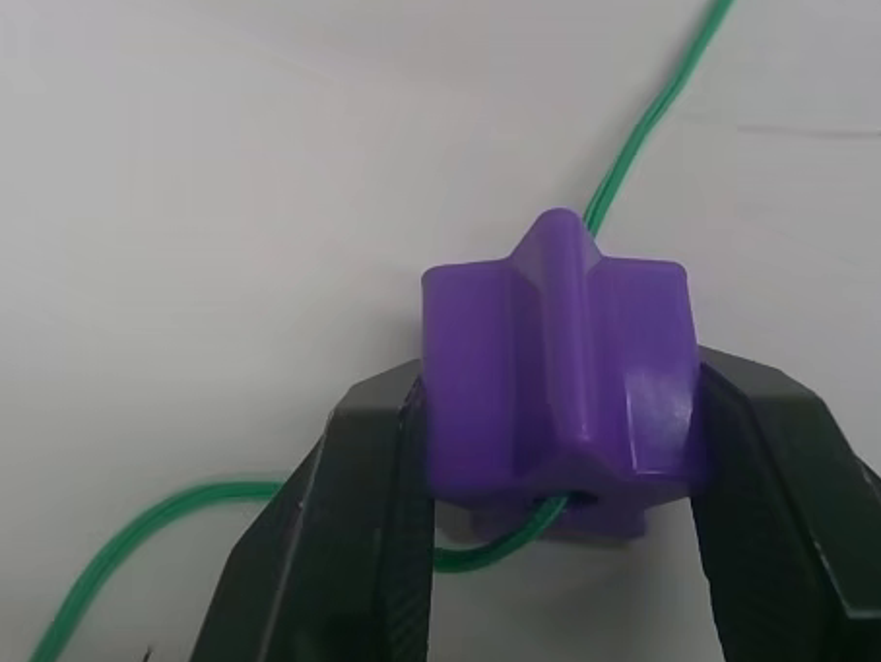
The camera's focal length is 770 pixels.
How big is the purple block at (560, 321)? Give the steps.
Physical size ≈ 3.9 cm
Edges: (558, 208), (564, 530)
Size in the image = sqrt((564 - 558)^2 + (530 - 208)^2) = 322 px
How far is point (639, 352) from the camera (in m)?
0.08
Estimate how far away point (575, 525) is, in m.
0.09
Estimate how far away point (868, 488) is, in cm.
6.7
